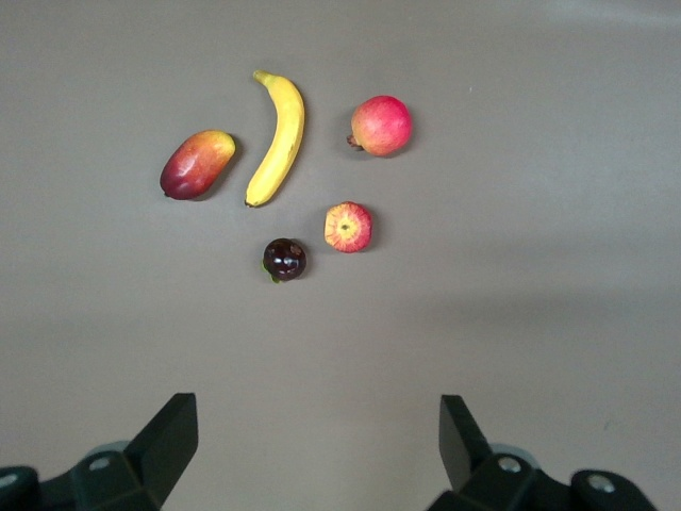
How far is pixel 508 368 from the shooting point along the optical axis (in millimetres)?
609

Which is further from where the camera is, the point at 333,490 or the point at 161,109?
the point at 333,490

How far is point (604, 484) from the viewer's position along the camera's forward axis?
94 mm

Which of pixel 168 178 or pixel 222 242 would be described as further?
pixel 222 242

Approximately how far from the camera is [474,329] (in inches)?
23.87

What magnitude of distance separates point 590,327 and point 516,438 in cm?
19.8

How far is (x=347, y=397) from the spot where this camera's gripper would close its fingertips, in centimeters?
49.5

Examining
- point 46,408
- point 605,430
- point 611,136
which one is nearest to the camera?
point 611,136

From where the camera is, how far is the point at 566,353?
599 mm

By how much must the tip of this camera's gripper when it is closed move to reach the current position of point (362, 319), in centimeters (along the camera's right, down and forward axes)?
(3.8, 2.7, 45.5)

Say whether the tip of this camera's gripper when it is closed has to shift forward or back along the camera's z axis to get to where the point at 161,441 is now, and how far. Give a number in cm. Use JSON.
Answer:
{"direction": "back", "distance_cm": 4.3}

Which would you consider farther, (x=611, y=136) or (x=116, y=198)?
(x=116, y=198)

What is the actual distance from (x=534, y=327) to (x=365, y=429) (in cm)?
29.8

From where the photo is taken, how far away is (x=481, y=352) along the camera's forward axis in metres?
0.609

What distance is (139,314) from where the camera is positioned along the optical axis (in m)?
0.648

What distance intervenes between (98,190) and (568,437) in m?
0.806

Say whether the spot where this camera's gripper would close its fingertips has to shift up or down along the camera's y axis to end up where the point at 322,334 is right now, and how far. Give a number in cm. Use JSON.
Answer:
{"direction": "down", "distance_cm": 5.1}

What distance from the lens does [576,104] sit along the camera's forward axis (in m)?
0.560

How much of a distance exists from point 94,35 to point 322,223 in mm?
436

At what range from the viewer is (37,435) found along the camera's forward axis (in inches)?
27.04

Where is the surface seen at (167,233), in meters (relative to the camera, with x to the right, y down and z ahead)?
(-0.270, -0.040, 0.629)

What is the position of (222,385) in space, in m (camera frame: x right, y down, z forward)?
(-0.191, 0.199, 0.651)

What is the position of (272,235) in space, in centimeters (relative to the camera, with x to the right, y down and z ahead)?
(-10.6, -3.6, 61.6)

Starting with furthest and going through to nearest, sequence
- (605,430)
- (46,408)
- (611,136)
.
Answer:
(46,408) → (605,430) → (611,136)

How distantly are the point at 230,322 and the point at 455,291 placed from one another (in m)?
0.345

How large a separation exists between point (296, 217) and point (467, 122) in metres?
0.278

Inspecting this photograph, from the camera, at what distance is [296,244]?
58.0 cm
